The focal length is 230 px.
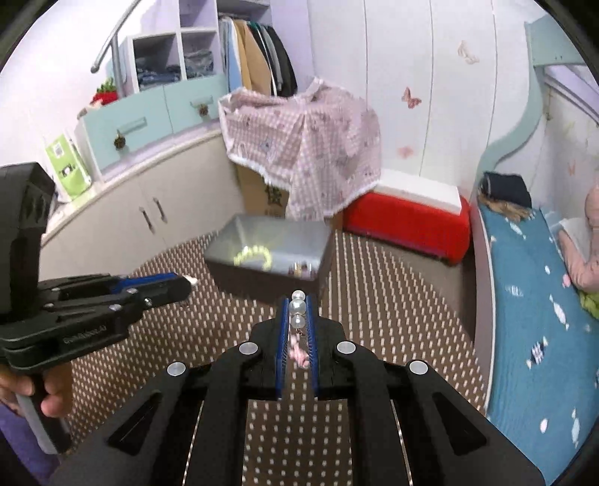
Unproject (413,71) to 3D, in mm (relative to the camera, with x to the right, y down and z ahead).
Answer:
(686, -1030, 909)

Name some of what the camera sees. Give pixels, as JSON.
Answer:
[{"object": "pearl charm chain", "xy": [298, 307]}]

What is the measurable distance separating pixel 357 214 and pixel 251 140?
753mm

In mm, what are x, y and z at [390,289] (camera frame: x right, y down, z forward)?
(128, 53, 289)

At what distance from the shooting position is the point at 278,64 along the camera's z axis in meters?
1.065

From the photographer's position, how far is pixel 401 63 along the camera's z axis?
35.86 inches

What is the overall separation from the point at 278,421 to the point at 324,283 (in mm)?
167

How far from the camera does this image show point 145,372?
213 millimetres

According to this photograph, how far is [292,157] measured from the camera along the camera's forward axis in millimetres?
841

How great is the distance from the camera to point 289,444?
0.159 m

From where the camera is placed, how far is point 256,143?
3.009ft

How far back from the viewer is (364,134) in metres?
1.089

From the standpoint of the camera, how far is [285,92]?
1194mm

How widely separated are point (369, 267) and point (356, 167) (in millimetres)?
960

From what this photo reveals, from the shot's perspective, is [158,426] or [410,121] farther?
[410,121]

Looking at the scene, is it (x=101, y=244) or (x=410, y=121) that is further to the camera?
(x=410, y=121)

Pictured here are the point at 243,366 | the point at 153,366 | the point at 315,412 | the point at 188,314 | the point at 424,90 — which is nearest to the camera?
the point at 243,366

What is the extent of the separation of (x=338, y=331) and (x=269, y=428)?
0.167m
